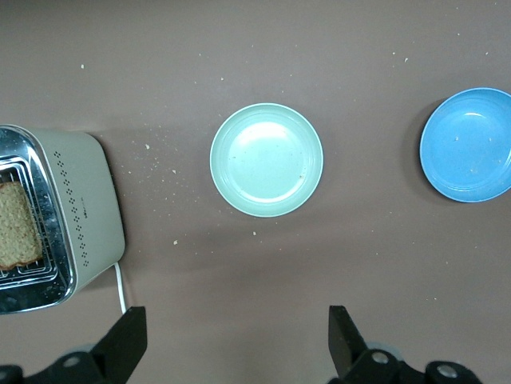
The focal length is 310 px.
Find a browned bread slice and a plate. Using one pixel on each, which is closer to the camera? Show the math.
Browned bread slice: pixel (20, 242), depth ≈ 40.4 cm
Plate: pixel (267, 151), depth ≈ 55.5 cm
Comparison: 40.4 < 55.5
Answer: browned bread slice
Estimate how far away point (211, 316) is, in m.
0.605
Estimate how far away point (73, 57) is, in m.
0.540
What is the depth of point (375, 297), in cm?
59.6
